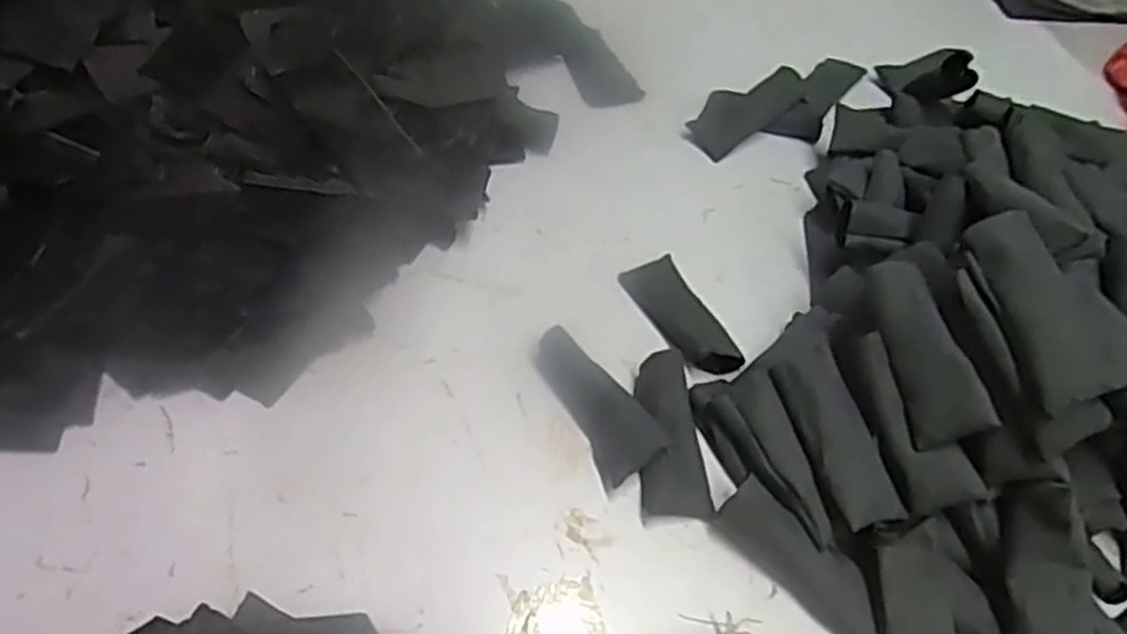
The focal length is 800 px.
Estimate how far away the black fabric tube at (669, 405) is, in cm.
48.7
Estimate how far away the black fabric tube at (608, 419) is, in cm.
49.6
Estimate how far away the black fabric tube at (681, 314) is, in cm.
55.0
